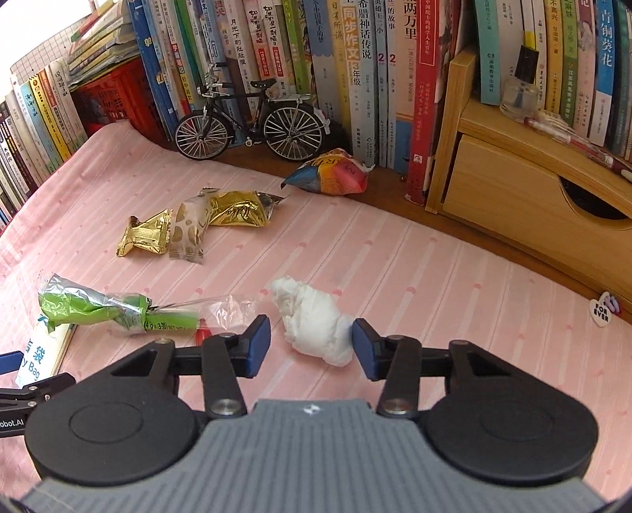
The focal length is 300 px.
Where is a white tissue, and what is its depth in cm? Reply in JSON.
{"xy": [316, 330], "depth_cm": 16.3}
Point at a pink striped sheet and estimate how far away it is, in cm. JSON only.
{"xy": [395, 273], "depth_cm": 20.6}
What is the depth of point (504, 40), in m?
0.14
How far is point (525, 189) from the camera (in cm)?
16.8
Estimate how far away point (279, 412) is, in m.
0.05
